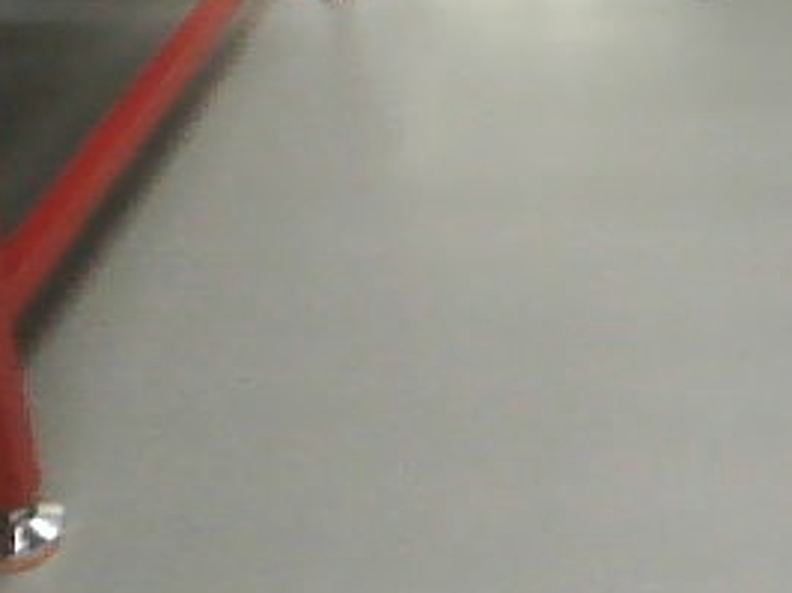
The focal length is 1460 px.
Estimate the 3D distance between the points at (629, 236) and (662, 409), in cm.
35.3
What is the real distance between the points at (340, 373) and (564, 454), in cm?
28.4
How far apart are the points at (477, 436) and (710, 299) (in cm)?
34.9
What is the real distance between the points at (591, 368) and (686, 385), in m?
0.108
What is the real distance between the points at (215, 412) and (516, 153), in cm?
63.1
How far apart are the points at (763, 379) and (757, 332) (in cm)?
8.7
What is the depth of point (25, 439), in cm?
133.8
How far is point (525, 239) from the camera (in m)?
1.868
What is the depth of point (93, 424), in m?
1.530
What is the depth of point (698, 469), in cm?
143.6
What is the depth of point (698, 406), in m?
1.540
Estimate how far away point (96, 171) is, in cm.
172.3
